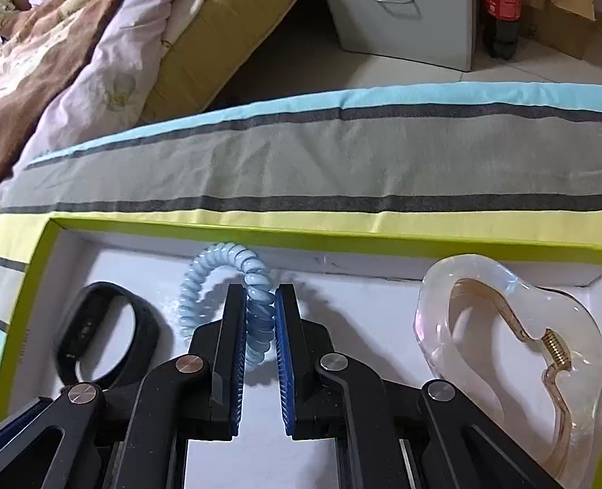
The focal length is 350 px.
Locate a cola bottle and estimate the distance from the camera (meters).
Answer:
(501,10), 0.586 meters

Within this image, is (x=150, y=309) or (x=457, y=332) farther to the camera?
(x=150, y=309)

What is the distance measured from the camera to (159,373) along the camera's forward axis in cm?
7.2

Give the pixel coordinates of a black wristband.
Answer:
(102,338)

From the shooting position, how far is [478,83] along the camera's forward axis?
0.155 m

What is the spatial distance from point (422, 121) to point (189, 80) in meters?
0.542

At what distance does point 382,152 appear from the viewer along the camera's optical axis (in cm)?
15.6

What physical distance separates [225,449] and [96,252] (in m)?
0.135

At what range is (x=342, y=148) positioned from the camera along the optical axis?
0.536 ft

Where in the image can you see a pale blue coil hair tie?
(236,281)

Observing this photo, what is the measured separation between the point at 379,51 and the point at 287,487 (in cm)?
98.0

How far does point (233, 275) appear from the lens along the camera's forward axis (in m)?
0.150

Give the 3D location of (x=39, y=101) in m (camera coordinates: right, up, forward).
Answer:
(-0.454, 0.242, 0.440)

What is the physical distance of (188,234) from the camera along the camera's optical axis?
0.137 metres

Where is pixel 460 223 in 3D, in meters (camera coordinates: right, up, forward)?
(0.067, 0.007, 0.134)

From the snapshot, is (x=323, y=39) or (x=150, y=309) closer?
(x=150, y=309)

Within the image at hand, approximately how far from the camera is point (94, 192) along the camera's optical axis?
0.676ft

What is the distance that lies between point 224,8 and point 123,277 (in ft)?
2.030

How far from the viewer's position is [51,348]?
16.4cm
